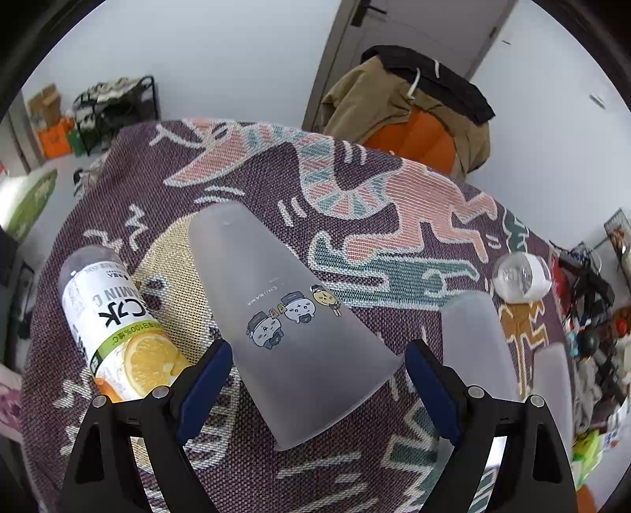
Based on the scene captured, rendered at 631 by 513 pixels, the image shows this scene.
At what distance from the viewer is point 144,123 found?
19.6 centimetres

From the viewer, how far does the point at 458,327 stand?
186 millimetres

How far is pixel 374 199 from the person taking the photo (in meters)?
0.271

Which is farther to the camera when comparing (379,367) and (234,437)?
(234,437)

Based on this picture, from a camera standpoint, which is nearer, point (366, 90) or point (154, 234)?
point (154, 234)

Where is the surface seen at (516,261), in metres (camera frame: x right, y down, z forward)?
(0.251, -0.016, 0.231)

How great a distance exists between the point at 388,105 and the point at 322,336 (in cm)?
83.9

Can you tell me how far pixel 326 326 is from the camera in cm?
12.3

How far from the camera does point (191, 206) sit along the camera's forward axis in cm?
20.7

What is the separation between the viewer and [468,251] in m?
0.285

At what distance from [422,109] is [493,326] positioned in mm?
822

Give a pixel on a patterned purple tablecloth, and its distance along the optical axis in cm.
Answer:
(355, 205), 26.1 cm

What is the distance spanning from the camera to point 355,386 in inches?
4.07

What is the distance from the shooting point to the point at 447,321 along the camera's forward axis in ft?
0.667

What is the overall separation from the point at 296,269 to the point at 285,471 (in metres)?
0.147

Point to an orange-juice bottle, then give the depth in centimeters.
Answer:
(114,332), 9.3 centimeters

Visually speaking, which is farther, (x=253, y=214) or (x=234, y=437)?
(x=253, y=214)

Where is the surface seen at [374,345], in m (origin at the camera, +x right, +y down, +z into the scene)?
(0.030, 0.037, 0.121)

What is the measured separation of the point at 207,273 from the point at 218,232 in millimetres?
34
